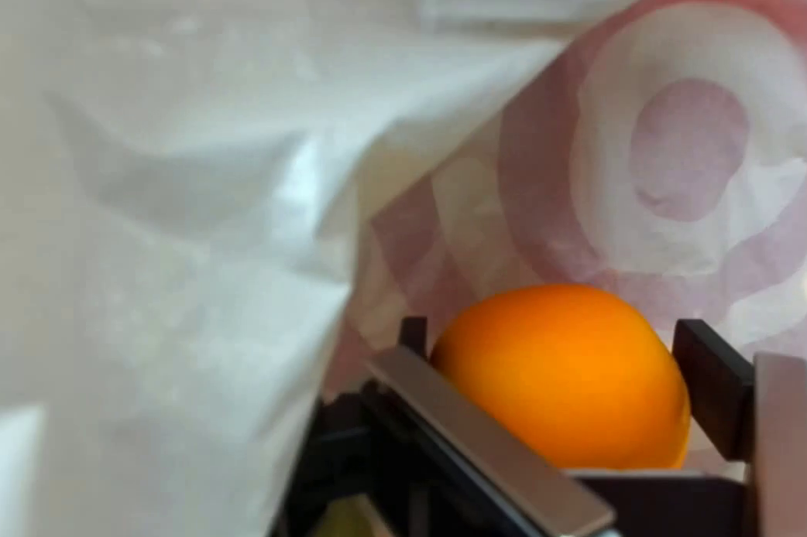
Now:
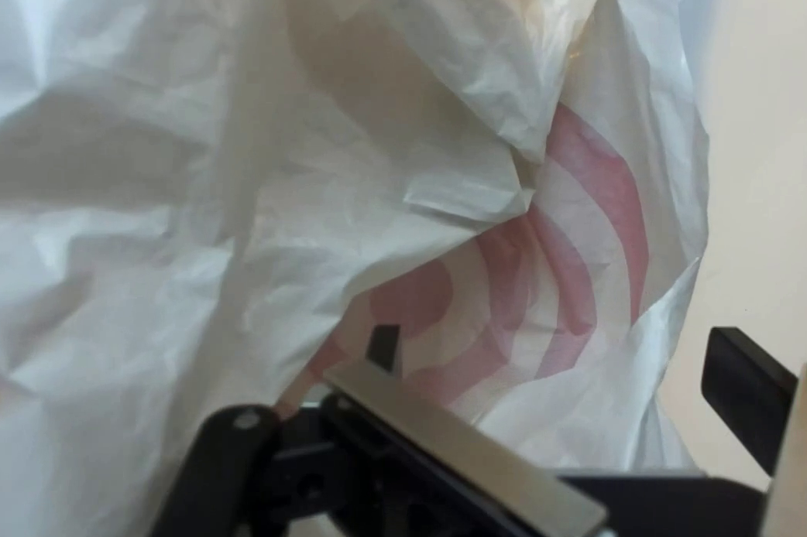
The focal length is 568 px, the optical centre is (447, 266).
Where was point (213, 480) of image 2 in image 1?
on the gripper
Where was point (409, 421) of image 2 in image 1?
on the gripper
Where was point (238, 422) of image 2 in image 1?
on the gripper
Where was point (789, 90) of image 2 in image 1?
out of view
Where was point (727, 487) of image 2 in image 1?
on the gripper
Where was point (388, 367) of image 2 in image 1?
on the gripper
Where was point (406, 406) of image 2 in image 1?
on the gripper
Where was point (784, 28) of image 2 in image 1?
out of view
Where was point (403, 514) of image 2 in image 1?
on the gripper
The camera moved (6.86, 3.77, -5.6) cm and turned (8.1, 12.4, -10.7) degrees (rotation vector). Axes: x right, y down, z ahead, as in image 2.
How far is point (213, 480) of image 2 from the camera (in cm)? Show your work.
Same point in image 1: it moves with the camera, so can't triangulate
Depth by eye ≈ 8.5 cm
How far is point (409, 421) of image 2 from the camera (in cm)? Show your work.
Same point in image 1: it moves with the camera, so can't triangulate
Depth by eye ≈ 9.7 cm
